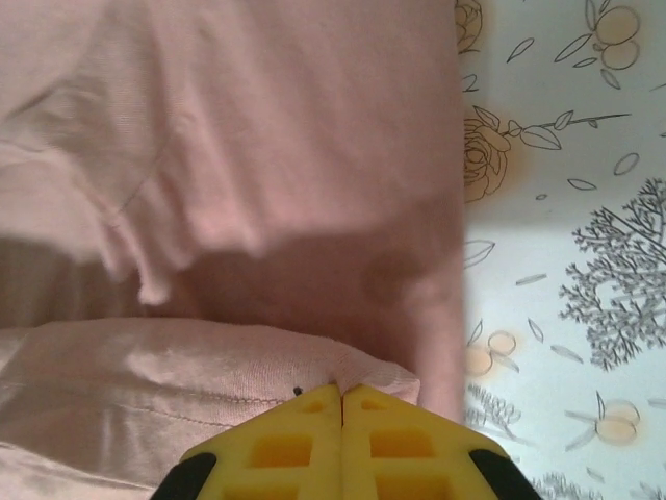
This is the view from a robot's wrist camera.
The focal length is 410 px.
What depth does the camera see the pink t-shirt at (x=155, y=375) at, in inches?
5 inches or so.
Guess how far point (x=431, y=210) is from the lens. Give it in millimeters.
Point (x=431, y=210) sits about 122 millimeters away.
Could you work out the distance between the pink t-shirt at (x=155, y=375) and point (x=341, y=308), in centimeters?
~6 centimeters
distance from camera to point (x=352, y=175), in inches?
About 5 inches from the camera.
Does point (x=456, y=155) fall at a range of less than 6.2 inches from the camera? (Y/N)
Y
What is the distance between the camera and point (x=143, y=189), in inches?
It's about 5 inches away.
